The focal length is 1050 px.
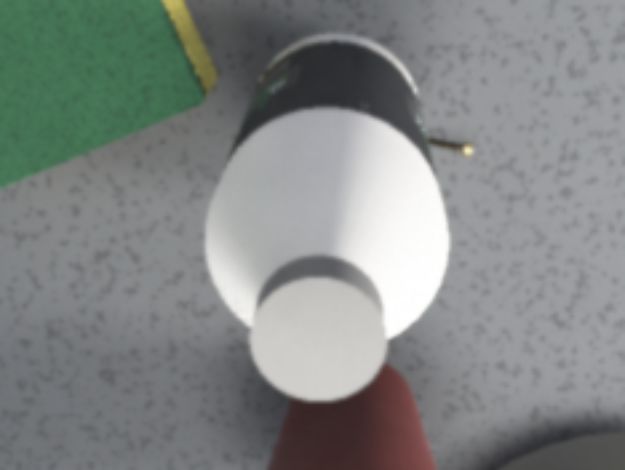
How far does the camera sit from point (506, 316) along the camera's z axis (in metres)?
0.43

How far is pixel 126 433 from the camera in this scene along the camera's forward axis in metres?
0.46

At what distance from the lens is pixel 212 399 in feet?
1.49

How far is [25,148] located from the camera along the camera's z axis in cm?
37.8

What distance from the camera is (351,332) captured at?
227mm

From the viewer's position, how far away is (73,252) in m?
0.43

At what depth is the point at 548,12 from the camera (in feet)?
1.28

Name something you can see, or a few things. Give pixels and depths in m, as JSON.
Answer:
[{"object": "bottle", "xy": [327, 214], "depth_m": 0.251}, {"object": "sponge", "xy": [54, 60], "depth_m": 0.367}]

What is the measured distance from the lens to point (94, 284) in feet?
1.43

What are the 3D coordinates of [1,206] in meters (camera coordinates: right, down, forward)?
(-0.123, -0.010, 0.427)
